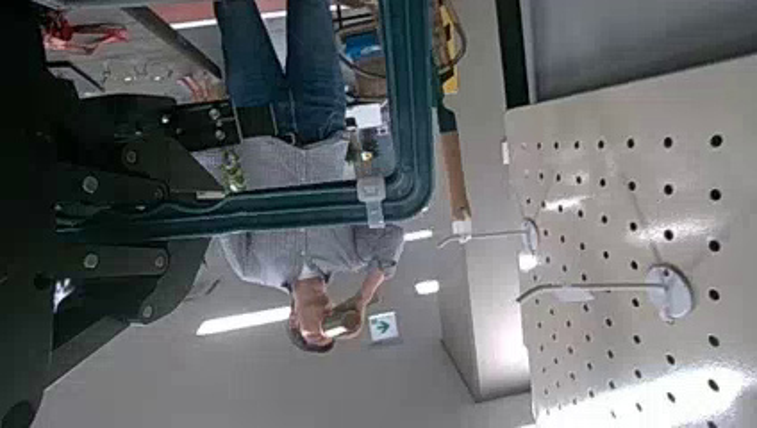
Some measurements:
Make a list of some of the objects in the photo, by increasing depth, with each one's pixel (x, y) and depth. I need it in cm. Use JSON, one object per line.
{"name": "metal pegboard hook", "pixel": [668, 289], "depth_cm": 24.5}
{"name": "white pegboard", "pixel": [618, 182], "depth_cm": 27.5}
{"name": "metal pegboard hook", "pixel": [529, 232], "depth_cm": 41.7}
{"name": "ceiling light", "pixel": [425, 288], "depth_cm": 350.0}
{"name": "ceiling light", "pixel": [220, 325], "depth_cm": 366.0}

